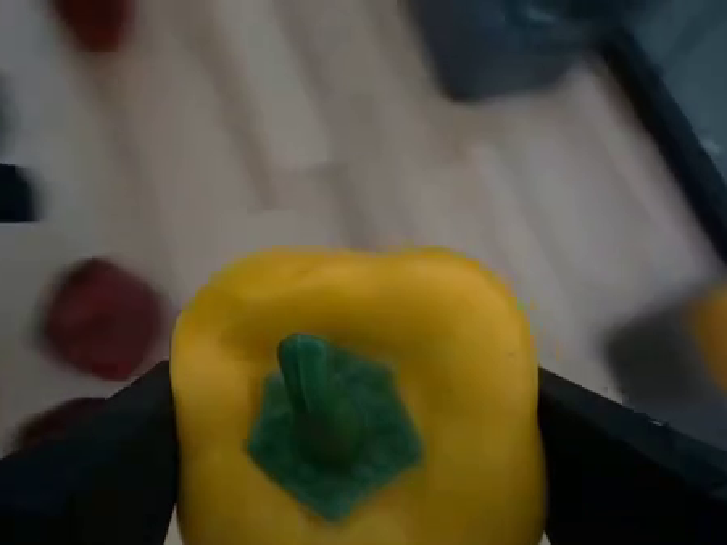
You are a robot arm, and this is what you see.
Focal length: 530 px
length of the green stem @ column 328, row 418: 2.3 centimeters
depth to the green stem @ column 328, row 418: 8.3 centimeters
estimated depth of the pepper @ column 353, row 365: 9.2 centimeters
